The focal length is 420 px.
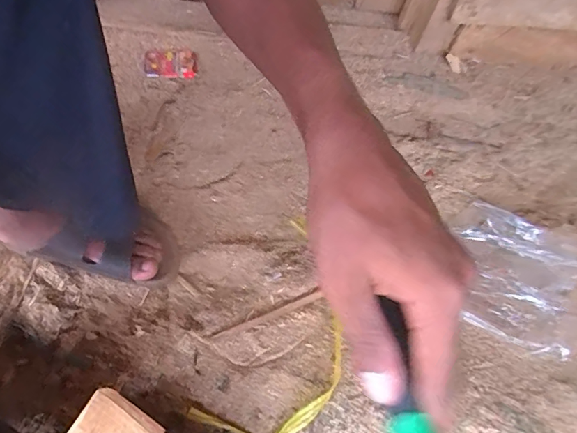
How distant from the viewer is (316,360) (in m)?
0.532

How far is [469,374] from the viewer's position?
0.556m

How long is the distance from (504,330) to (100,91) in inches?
22.48

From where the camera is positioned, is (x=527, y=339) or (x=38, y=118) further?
(x=527, y=339)

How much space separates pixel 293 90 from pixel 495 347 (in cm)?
48.6

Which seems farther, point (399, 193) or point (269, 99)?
point (269, 99)

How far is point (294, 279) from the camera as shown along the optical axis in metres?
0.575

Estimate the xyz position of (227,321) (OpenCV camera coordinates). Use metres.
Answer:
(-0.080, 0.129, 0.538)

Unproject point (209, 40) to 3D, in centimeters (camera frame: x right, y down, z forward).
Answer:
(-15.9, -35.3, 79.5)

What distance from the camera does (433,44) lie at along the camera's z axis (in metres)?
0.852

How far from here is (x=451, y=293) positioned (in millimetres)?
199

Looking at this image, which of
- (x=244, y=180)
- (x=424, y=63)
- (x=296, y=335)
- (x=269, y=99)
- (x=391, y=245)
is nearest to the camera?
(x=391, y=245)

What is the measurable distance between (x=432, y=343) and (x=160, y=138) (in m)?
0.584

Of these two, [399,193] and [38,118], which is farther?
[38,118]

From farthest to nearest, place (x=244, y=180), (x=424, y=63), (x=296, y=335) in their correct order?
(x=424, y=63)
(x=244, y=180)
(x=296, y=335)

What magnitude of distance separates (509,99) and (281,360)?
0.669 meters

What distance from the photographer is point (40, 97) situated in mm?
296

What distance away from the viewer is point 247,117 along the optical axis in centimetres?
73.2

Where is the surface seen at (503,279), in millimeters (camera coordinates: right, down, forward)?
(295, 84, 641)

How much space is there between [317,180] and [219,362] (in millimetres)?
360

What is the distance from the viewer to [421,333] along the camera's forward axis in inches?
8.14

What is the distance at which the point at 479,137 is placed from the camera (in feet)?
2.663

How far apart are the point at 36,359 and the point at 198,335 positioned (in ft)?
0.637
